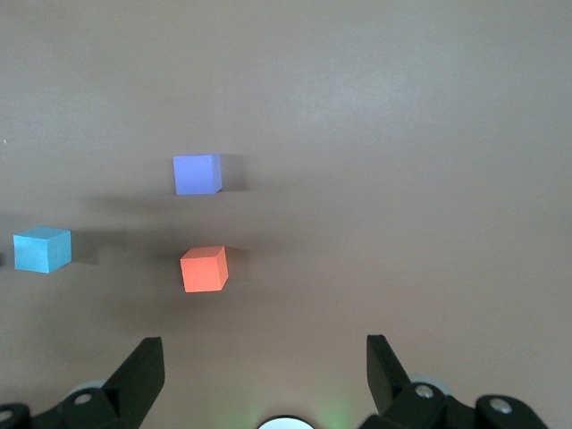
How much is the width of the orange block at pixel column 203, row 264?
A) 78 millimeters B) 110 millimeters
A
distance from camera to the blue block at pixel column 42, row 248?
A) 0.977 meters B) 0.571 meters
B
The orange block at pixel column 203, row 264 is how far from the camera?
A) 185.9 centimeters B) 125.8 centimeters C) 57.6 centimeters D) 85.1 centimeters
C
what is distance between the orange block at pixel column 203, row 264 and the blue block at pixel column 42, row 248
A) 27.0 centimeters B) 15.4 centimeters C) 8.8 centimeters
A
